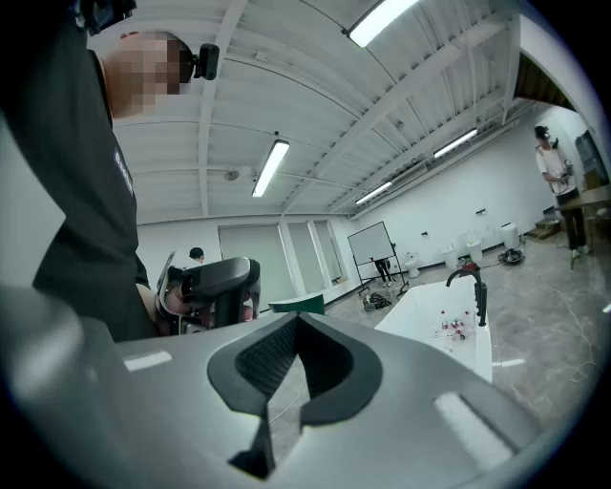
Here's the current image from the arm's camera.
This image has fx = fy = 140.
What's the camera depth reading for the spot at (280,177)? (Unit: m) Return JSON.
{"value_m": 2.79}
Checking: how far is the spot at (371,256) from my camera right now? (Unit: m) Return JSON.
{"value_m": 3.96}
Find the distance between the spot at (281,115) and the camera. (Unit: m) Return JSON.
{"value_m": 1.50}
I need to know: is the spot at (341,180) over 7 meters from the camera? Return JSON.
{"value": false}
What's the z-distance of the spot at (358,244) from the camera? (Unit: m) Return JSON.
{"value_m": 4.28}
